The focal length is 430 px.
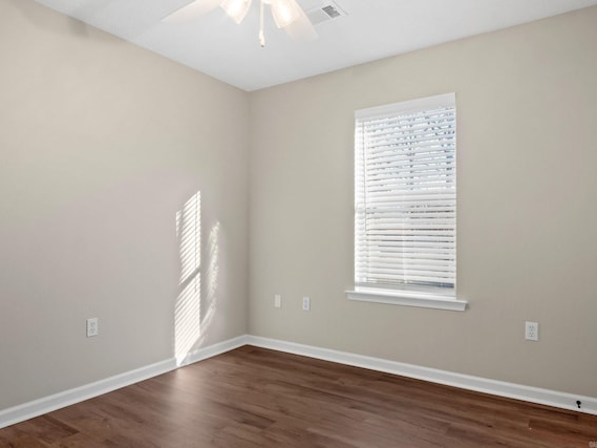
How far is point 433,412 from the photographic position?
2758 mm

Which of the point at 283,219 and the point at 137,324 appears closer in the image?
the point at 137,324

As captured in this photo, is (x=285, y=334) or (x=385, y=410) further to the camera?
(x=285, y=334)

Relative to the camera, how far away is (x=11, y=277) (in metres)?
2.55

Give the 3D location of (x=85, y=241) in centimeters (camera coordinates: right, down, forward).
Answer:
(-149, 12, 294)

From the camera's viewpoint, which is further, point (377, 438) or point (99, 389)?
point (99, 389)

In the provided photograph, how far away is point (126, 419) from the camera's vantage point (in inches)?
103

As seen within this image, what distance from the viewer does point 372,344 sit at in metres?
3.65

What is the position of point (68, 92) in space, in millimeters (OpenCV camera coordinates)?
(-1561, -891, 2859)

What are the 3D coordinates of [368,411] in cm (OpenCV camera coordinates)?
(45, 121, 277)

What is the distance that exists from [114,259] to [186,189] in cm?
90

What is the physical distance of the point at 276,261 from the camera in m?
4.25

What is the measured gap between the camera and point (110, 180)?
3.12 m

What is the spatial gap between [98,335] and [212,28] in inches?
92.9

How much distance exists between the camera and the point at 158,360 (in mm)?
3459

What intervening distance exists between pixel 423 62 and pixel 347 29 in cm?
74

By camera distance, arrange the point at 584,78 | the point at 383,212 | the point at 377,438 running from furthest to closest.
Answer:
the point at 383,212, the point at 584,78, the point at 377,438

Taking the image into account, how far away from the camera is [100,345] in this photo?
3.04 m

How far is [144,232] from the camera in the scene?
3.34m

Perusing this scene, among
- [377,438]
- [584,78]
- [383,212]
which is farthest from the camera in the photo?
[383,212]

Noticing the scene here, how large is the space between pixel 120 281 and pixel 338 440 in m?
1.91

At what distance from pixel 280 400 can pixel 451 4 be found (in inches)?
112

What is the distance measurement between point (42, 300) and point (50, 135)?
42.3 inches
